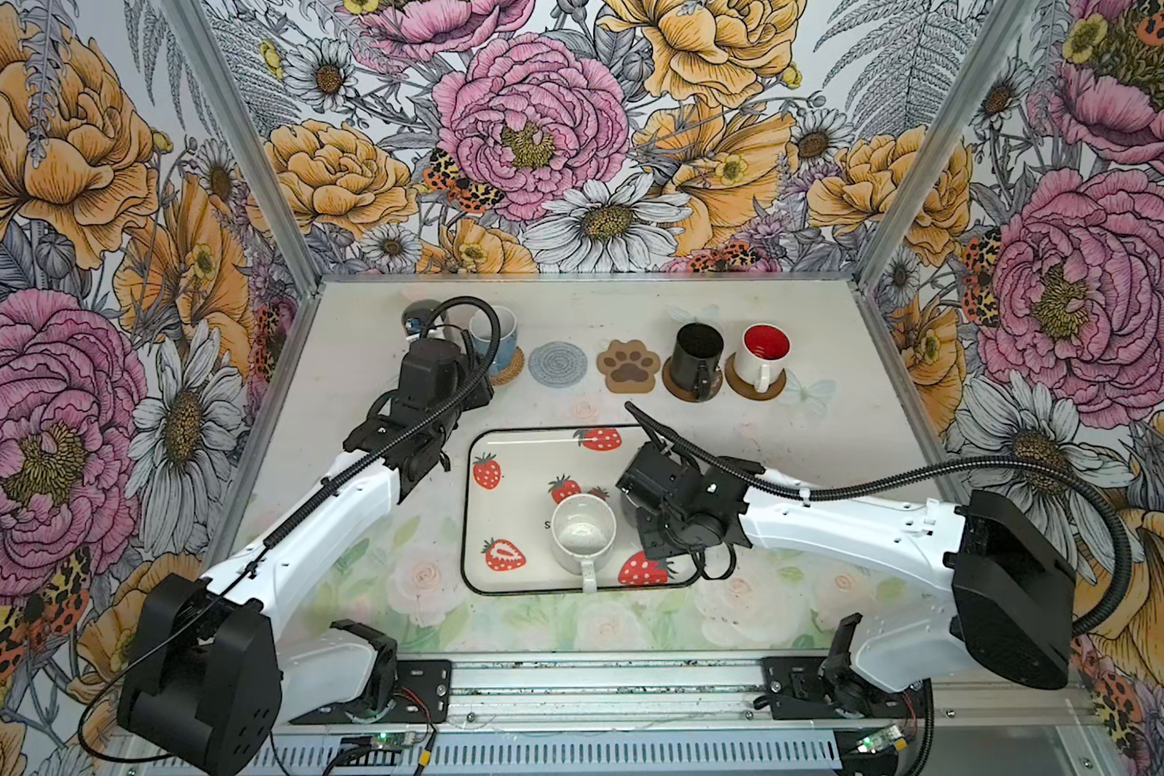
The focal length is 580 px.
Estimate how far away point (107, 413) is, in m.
0.723
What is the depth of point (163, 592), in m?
0.419
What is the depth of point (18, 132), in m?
0.607
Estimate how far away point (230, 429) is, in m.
0.994
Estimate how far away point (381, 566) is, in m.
0.859
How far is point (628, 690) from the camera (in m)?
0.765
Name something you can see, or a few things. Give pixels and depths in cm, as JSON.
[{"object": "scratched brown wooden round coaster", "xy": [668, 369], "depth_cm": 107.5}, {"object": "cork paw print coaster", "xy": [628, 367], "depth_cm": 109.8}, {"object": "grey-blue woven round coaster", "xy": [554, 364], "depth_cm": 109.4}, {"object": "white speckled mug", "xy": [585, 526], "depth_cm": 87.9}]
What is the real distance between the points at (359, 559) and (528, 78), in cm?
79.9
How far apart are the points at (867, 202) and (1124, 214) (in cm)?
46.6
